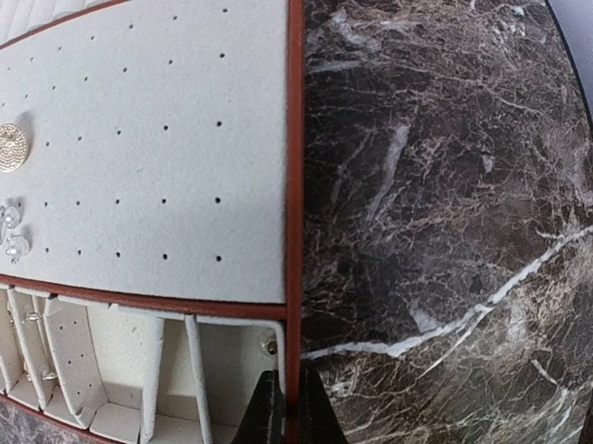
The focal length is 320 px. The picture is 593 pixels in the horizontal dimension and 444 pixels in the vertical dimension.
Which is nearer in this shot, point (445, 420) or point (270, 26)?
point (270, 26)

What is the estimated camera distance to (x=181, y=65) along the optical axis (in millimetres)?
73

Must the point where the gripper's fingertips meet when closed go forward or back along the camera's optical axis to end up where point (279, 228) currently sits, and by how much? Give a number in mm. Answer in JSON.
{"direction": "back", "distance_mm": 19}

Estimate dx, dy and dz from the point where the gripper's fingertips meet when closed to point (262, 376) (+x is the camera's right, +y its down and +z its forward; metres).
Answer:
(-0.008, -0.007, -0.008)

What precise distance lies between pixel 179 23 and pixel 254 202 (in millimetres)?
54

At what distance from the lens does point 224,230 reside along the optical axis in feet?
0.246

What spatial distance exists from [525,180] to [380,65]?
0.090 meters

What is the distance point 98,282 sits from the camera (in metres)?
0.079

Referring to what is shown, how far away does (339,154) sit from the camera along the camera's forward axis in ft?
0.388

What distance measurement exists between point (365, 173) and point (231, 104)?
0.064 m

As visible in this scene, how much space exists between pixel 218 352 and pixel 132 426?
5.3 cm

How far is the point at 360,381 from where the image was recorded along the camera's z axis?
4.82 inches

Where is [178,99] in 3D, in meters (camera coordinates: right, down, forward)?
(-0.028, -0.031, 0.074)

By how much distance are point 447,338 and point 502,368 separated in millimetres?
47

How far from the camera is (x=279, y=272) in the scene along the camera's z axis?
0.075 meters

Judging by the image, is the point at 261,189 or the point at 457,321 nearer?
the point at 261,189

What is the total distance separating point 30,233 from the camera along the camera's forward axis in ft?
0.259

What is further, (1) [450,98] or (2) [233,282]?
(1) [450,98]

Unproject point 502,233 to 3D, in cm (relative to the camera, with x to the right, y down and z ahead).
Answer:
(10.0, 0.5, 12.4)

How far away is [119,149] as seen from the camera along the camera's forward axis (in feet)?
0.247

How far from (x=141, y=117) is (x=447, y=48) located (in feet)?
0.433

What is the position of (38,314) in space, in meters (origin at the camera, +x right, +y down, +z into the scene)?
(-0.100, 0.037, 0.097)

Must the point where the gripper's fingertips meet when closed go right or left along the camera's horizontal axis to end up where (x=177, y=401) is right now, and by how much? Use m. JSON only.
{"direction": "left", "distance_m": 0.046}

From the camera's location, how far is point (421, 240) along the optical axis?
0.399ft

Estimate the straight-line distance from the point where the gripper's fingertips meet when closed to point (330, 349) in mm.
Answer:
32
